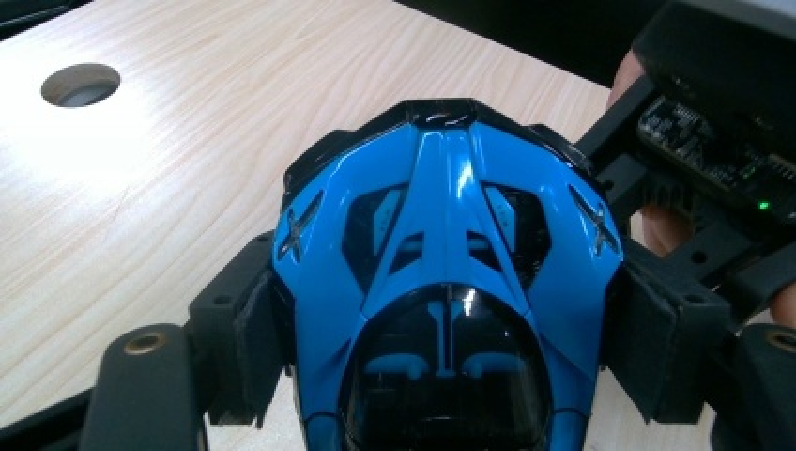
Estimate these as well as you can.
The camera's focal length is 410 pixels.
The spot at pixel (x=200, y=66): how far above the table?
0 millimetres
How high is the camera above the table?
211 millimetres
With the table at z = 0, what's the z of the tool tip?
114 millimetres
